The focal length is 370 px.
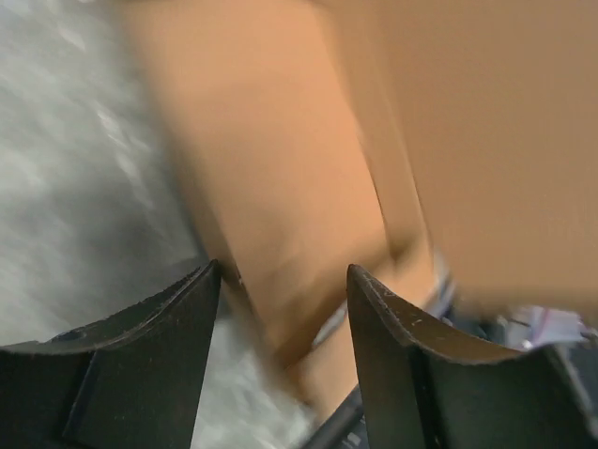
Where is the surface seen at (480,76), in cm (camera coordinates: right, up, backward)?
(8.7, 7.1, -17.6)

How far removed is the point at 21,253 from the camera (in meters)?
0.133

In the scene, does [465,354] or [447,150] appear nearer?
[465,354]

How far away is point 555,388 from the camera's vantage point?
34 millimetres

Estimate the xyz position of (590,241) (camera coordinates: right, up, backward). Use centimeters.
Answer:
(14.1, -0.8, -17.7)

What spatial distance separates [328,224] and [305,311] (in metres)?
0.052

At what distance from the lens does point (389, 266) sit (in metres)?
0.243

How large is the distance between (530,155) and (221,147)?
0.148m

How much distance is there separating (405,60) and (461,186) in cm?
7.5

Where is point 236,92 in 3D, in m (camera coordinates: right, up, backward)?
(-0.031, 0.065, -0.181)

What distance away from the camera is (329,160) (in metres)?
0.224

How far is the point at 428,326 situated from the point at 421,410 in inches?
1.03

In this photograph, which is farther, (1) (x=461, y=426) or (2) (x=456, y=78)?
(2) (x=456, y=78)

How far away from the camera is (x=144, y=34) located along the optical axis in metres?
0.155

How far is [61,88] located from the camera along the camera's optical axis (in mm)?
139

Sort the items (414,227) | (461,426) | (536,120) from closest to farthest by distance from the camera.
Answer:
(461,426) → (536,120) → (414,227)

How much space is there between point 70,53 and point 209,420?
17.7cm

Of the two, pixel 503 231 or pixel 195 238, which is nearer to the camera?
pixel 195 238

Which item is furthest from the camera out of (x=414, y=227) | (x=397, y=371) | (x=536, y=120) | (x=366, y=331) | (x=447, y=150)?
(x=414, y=227)

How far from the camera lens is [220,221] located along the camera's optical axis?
0.172m

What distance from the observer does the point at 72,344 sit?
2.64 inches

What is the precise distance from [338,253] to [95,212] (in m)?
0.133

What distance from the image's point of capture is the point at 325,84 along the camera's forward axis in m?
0.222
